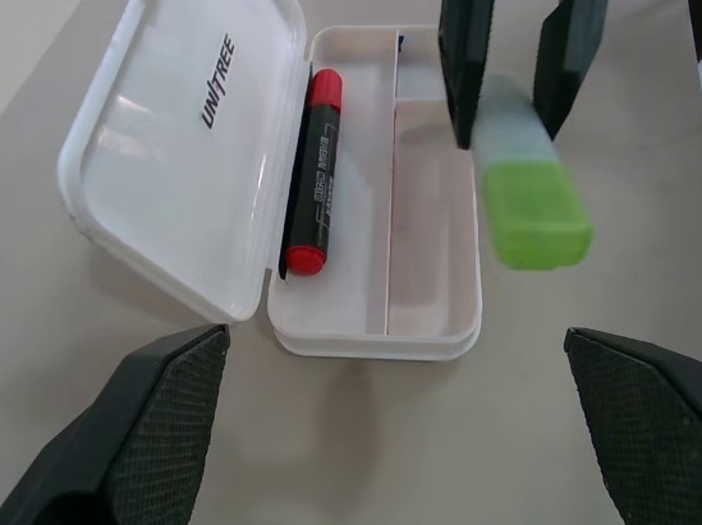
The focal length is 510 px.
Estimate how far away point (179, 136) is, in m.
0.18
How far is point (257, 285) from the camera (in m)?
0.20
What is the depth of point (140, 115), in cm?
16.2
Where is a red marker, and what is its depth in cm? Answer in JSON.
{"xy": [313, 171], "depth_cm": 23.7}
